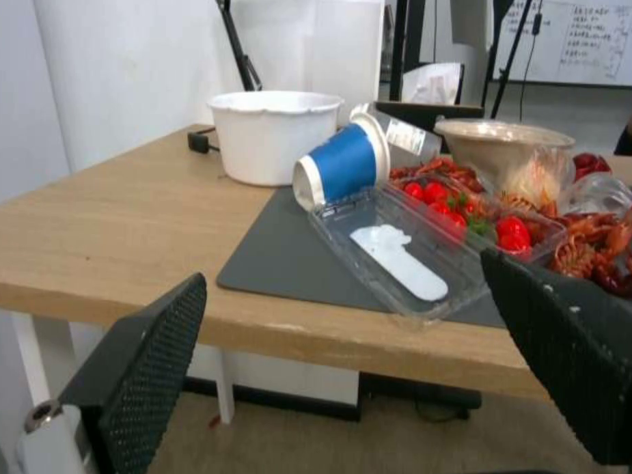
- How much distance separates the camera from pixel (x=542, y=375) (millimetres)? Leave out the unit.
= 89
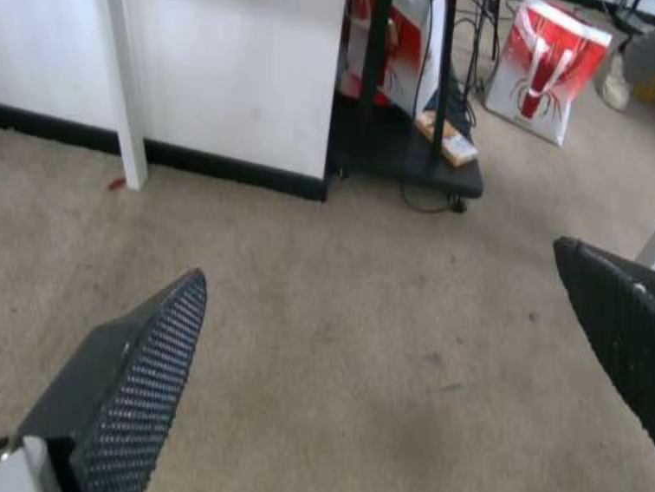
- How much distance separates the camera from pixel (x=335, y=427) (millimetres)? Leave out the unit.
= 706
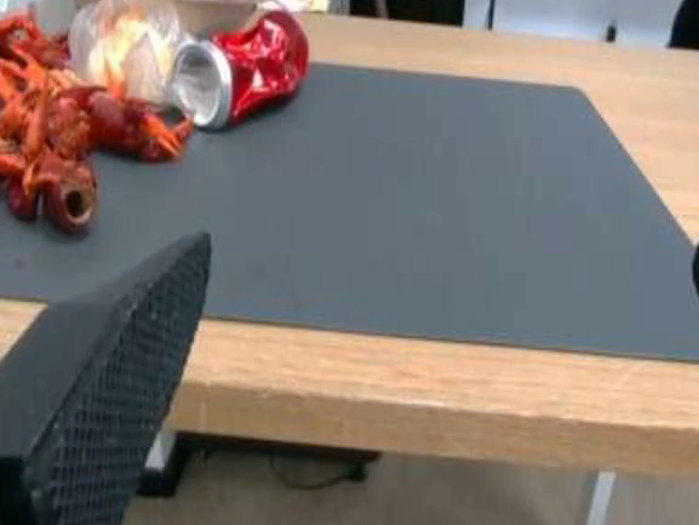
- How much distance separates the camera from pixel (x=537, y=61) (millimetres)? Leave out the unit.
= 671
